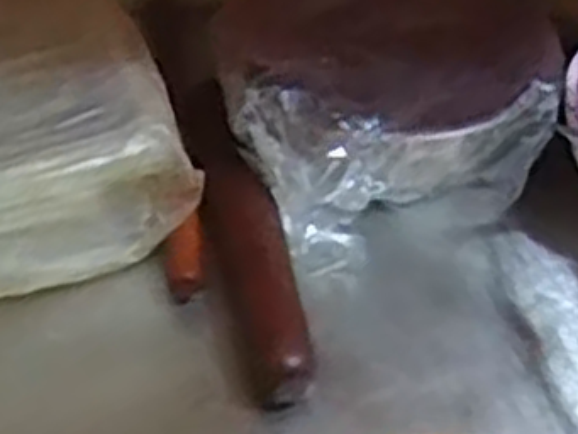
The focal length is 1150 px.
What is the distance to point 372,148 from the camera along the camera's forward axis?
689 mm

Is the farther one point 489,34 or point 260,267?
point 489,34

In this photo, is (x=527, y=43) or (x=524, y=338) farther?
(x=527, y=43)

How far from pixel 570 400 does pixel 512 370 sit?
0.036 metres

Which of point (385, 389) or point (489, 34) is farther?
point (489, 34)

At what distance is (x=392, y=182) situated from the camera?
28.38 inches

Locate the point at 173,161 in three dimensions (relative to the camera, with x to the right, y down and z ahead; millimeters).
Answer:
(-65, -31, 662)

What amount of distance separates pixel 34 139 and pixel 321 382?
0.206 m

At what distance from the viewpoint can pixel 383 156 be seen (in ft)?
2.285

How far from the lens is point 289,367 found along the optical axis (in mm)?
611

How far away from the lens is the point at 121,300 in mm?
700

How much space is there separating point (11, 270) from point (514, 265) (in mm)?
302

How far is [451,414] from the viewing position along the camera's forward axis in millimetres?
617

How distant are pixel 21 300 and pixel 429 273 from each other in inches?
9.77

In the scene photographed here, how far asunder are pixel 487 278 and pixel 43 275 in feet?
0.878

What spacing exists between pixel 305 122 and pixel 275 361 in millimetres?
152

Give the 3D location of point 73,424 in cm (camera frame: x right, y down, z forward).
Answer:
(-11.8, 11.4, 64.3)

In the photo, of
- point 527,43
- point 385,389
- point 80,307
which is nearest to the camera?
point 385,389

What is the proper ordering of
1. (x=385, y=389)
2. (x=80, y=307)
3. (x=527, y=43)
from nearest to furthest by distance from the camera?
(x=385, y=389), (x=80, y=307), (x=527, y=43)

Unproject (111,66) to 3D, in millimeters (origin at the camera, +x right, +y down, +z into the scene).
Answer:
(-105, -89, 696)

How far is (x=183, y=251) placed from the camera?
0.705 metres

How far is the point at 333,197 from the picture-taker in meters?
0.722

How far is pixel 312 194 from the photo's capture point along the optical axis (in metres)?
0.706
